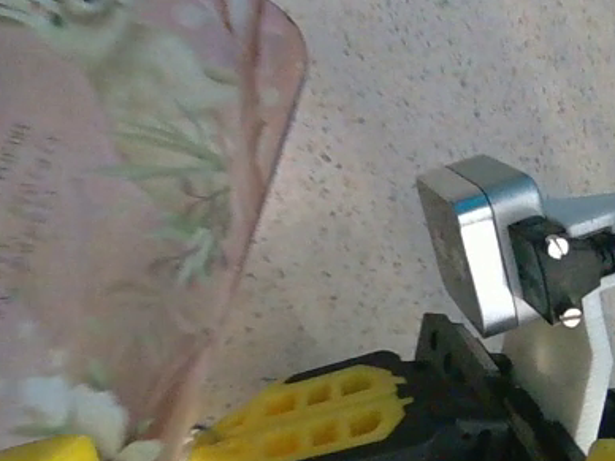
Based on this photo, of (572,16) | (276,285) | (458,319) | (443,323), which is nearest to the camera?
(443,323)

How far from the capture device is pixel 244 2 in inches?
6.50

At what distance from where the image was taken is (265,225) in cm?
25.6

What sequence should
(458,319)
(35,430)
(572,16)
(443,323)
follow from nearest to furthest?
(35,430)
(443,323)
(458,319)
(572,16)

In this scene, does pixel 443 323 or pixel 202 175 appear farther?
pixel 443 323

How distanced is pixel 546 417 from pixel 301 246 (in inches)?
4.89

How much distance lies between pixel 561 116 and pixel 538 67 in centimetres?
3.3

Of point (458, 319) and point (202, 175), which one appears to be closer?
point (202, 175)

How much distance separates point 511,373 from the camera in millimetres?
191

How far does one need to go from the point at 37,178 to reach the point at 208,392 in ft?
0.413

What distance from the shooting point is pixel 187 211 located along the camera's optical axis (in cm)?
15.1

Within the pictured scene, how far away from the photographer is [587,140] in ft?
1.243

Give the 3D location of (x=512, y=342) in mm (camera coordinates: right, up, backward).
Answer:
(64, -35, -188)

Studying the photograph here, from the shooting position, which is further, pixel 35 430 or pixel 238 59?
pixel 238 59

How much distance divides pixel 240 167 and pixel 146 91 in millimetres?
29

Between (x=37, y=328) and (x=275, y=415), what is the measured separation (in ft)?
0.258

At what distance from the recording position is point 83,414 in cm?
13.3

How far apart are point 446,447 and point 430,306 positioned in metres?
0.138

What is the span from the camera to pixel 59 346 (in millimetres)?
132

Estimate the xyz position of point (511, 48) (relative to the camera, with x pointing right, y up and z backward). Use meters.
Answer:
(0.117, 0.105, -0.351)

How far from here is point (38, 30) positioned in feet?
0.453

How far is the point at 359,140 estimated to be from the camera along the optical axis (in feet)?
0.941

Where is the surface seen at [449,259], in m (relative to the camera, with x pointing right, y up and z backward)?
(0.041, -0.008, -0.176)
